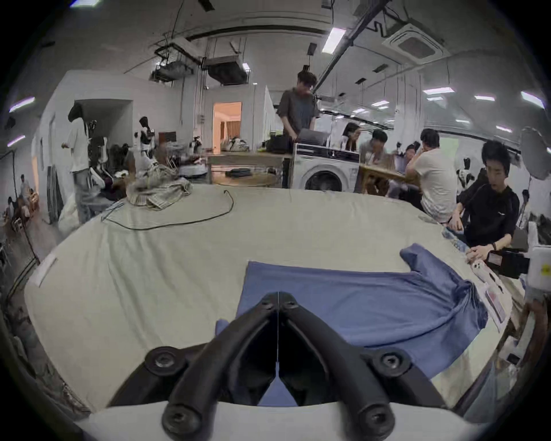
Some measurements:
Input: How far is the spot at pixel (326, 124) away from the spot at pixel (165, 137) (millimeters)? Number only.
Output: 6642
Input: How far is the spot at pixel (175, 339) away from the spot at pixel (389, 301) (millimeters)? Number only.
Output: 421
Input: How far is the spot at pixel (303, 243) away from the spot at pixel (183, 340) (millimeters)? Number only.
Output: 376
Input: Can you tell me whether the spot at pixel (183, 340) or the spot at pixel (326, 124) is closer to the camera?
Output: spot at pixel (183, 340)
